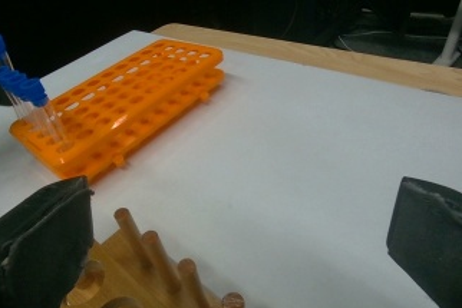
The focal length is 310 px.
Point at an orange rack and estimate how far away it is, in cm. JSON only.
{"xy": [124, 103], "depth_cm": 33.6}
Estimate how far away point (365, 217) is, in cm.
23.9
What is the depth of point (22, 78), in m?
0.26
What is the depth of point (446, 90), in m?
0.36
